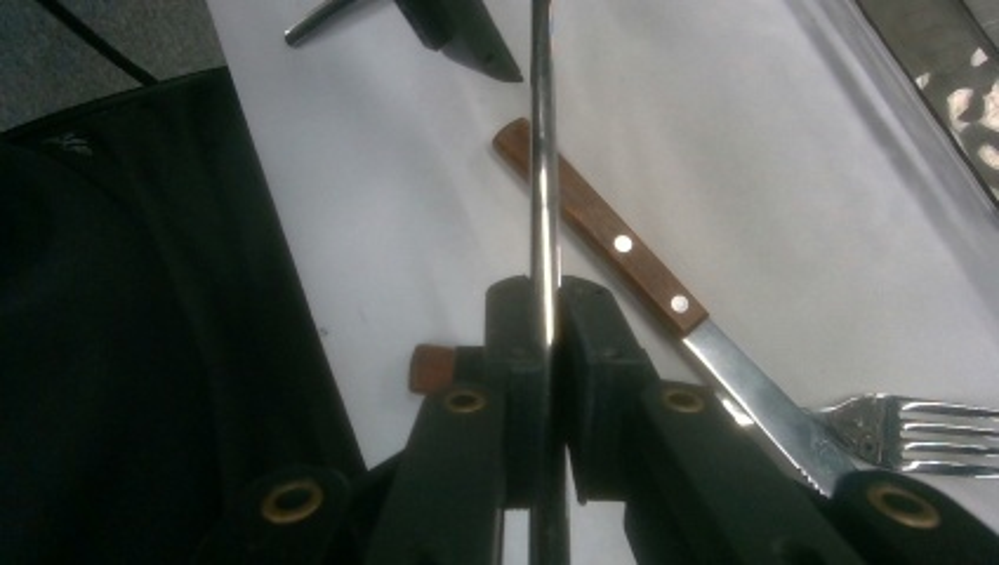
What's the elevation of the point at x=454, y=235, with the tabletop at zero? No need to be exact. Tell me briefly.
It's 0 cm up.
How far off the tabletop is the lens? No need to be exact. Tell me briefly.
The camera is at 18 cm.
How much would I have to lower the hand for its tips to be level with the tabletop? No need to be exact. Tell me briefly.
I'd estimate 7 cm.
